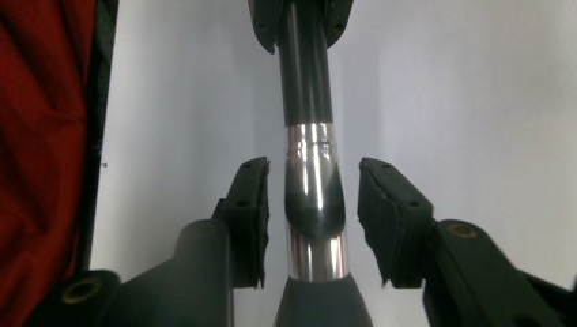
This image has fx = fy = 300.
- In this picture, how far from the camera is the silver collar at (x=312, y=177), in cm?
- about 8.3 centimeters
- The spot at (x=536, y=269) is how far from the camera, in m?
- about 0.153 meters
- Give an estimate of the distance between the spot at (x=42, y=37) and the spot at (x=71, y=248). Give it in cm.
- about 14.4 centimeters
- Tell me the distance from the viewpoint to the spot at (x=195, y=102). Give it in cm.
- about 15.4 centimeters
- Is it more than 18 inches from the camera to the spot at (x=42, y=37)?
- no
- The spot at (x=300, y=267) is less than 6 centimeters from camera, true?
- no
